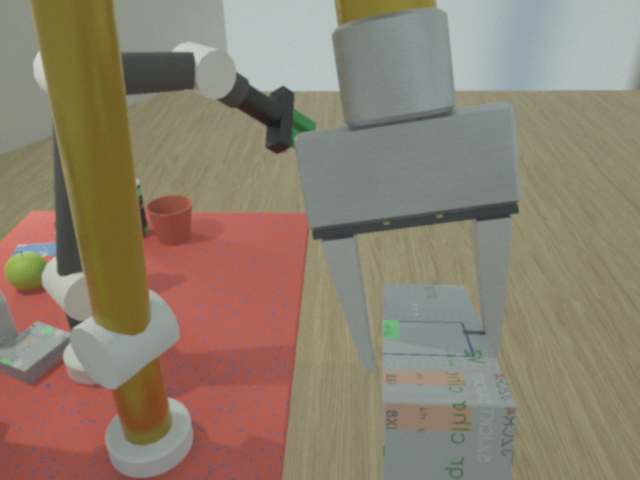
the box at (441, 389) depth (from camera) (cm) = 31.0
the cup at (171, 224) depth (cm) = 111.6
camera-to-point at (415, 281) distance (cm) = 262.6
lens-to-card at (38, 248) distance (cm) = 115.0
